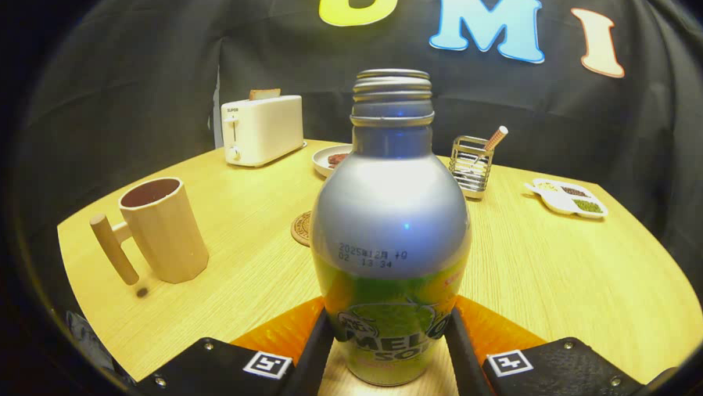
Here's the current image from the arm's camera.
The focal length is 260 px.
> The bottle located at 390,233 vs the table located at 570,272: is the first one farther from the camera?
no
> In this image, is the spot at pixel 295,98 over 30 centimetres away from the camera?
yes
